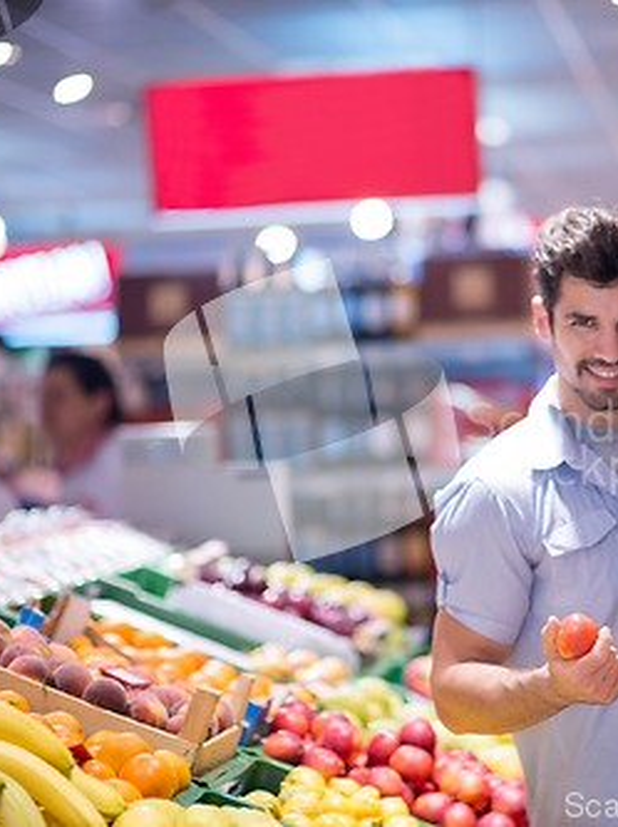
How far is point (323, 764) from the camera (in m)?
3.647
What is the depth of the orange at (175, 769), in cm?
304.2
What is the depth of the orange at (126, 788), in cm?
282.6
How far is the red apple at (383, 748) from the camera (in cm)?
378.9
